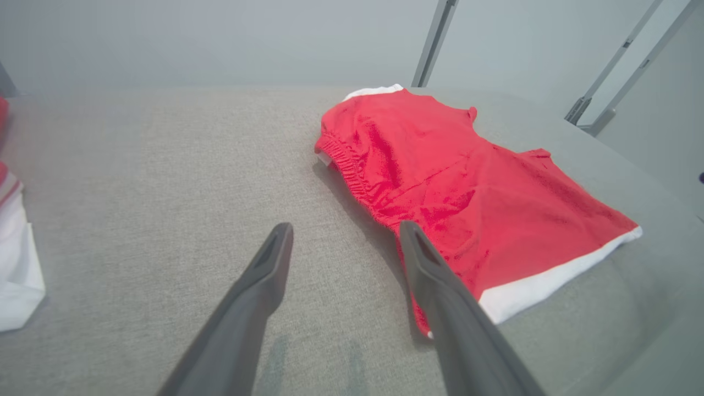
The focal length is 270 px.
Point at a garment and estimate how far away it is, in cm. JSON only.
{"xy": [519, 229], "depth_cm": 25.6}
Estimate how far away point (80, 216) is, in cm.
18.5
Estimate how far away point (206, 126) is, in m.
0.29
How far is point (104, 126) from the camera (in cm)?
26.2
